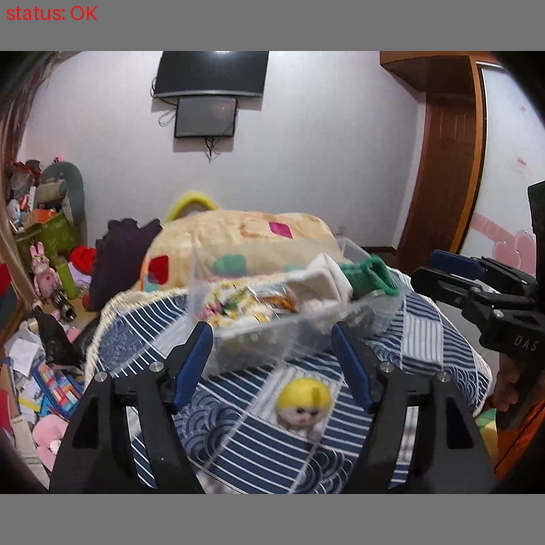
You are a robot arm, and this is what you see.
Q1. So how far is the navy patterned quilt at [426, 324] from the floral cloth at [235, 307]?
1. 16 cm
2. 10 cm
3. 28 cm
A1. 3. 28 cm

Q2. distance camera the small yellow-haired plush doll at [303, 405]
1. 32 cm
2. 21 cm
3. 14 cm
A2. 3. 14 cm

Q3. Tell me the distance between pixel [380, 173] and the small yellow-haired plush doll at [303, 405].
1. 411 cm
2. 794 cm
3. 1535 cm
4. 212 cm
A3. 4. 212 cm

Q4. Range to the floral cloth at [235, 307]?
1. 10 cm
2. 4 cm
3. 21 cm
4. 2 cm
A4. 3. 21 cm

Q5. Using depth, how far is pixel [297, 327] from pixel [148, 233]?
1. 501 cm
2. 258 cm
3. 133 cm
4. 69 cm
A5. 4. 69 cm

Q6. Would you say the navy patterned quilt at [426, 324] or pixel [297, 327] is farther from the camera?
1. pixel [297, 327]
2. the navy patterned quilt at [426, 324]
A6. 2. the navy patterned quilt at [426, 324]

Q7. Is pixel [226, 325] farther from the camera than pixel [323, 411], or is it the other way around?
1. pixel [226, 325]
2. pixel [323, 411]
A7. 1. pixel [226, 325]

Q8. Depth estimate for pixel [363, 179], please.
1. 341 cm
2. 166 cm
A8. 2. 166 cm

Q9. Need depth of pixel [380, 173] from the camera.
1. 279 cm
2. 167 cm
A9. 2. 167 cm

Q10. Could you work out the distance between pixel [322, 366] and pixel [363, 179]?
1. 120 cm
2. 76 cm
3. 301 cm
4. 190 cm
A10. 4. 190 cm

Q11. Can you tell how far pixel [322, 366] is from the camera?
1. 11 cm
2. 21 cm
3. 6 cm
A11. 2. 21 cm

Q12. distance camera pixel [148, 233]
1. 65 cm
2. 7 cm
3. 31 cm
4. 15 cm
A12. 1. 65 cm

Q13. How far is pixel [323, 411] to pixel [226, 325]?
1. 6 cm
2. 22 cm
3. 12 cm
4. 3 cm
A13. 3. 12 cm

